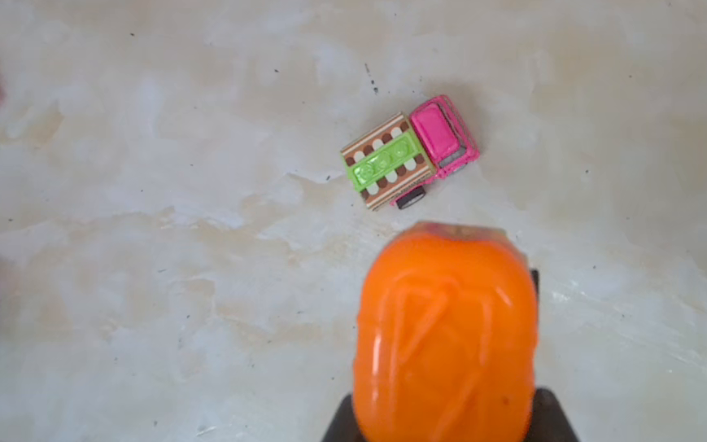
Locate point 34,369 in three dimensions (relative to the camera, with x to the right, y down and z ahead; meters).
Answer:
(-0.134, 0.056, 0.280)

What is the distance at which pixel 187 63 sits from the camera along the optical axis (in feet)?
0.882

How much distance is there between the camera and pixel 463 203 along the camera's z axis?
230 mm

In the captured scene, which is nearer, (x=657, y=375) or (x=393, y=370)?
(x=393, y=370)

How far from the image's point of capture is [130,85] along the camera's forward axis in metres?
0.276

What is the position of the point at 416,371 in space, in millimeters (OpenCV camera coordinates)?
(9, 18, 76)

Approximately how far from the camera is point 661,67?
0.209m

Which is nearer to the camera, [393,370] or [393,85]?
[393,370]

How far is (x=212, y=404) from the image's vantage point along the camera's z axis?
0.844 ft

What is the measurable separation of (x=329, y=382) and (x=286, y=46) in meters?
0.139

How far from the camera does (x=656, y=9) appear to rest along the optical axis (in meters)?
0.209

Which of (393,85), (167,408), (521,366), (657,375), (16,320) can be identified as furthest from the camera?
(16,320)

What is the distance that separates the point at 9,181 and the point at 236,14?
0.425 ft

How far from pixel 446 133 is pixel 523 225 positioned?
0.051 metres

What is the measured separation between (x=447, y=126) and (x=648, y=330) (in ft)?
0.356

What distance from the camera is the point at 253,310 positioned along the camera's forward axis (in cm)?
25.4

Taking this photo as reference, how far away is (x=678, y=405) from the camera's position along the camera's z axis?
206 millimetres

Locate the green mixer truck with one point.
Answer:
(442, 346)
